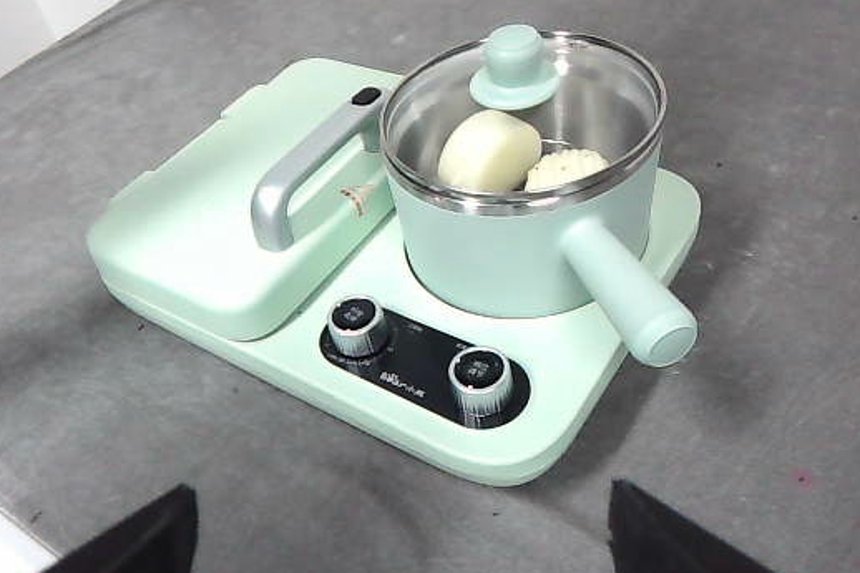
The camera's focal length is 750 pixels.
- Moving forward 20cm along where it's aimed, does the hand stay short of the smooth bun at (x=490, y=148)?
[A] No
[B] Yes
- [B] Yes
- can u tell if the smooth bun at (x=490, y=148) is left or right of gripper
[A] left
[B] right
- [B] right
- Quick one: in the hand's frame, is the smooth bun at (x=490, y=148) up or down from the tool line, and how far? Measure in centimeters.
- 1.2cm up
